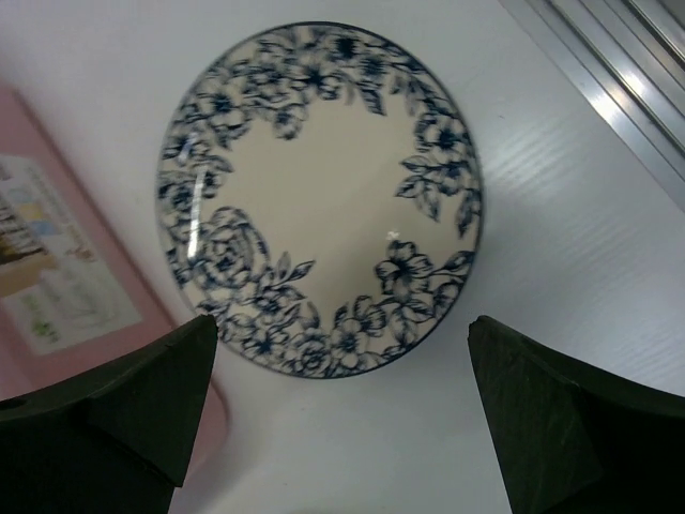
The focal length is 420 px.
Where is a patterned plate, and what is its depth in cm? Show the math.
Location: (319, 179)
Edges: (319, 23), (319, 377)
Size in the image = 377 - 23 = 354 px
Physical size: about 21.3 cm
Depth = focal length * physical size / size in the image = 420 * 21.3 / 354 = 25.3 cm
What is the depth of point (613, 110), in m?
0.218
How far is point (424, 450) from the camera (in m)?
0.274
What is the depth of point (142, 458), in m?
0.094
